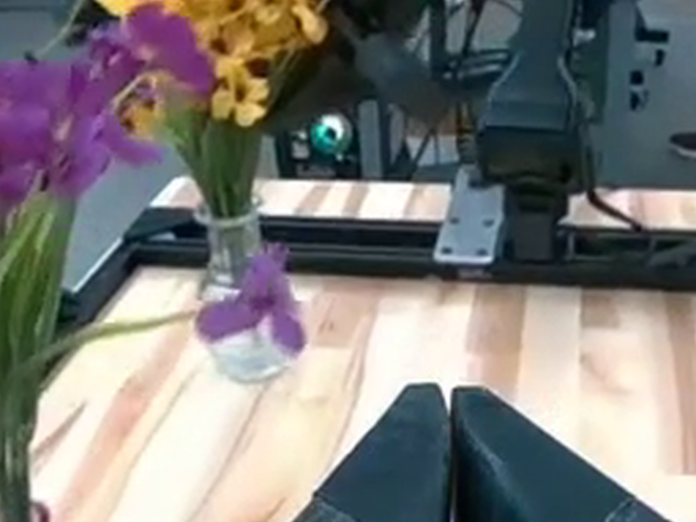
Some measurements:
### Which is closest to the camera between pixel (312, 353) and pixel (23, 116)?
Pixel (23, 116)

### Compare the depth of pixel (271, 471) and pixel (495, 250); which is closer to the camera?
Pixel (271, 471)

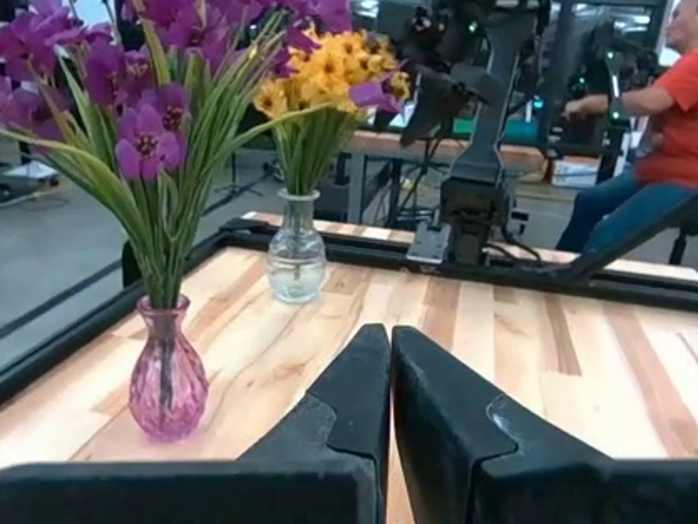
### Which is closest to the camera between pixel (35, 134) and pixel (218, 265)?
Pixel (35, 134)

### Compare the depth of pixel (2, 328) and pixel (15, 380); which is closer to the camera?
Pixel (15, 380)

